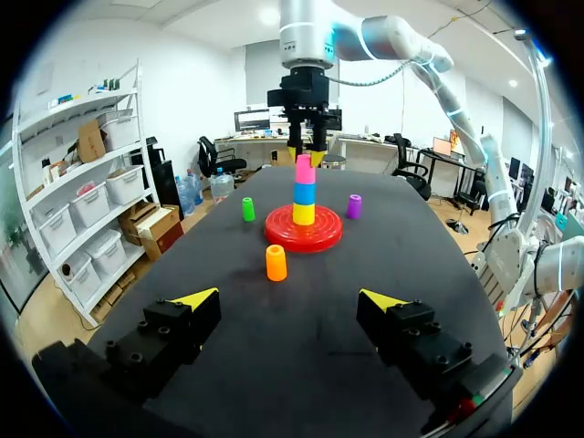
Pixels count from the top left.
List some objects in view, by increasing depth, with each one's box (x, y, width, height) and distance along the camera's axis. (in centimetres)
1. orange cup: [266, 245, 21, 36], 29.2 cm
2. red round plate: [266, 205, 76, 48], 38.1 cm
3. cardboard box: [137, 206, 46, 55], 122.4 cm
4. plastic water jug: [211, 168, 24, 36], 213.4 cm
5. black office chair: [198, 136, 49, 42], 242.4 cm

